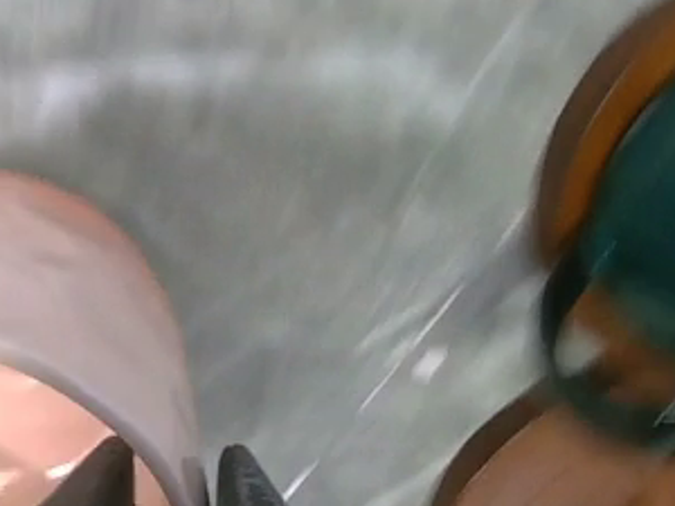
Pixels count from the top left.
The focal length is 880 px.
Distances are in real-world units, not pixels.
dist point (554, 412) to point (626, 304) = 0.06 m
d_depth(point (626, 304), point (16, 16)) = 0.04 m
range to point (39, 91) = 0.18 m
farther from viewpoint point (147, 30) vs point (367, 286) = Point (367, 286)
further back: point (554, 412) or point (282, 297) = Point (554, 412)
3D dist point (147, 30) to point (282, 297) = 0.07 m
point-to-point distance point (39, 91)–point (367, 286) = 0.09 m
